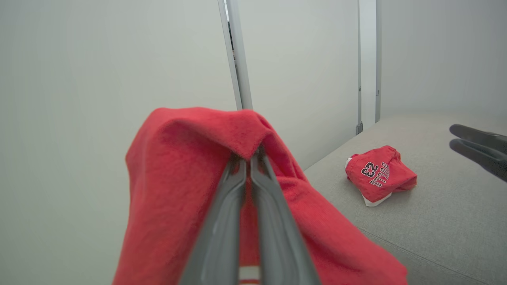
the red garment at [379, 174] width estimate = 5 inches
